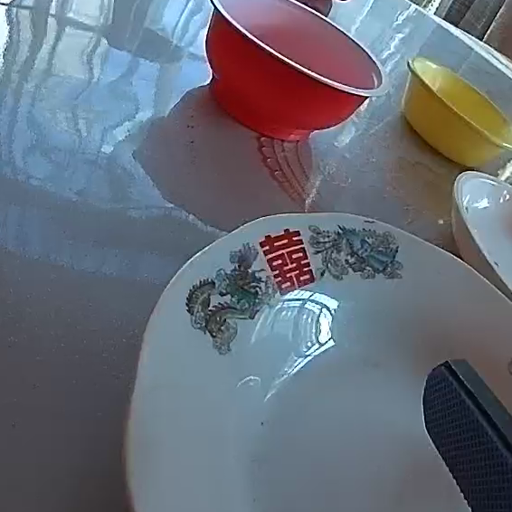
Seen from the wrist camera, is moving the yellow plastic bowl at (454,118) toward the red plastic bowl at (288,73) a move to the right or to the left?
left
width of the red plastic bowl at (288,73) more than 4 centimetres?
yes
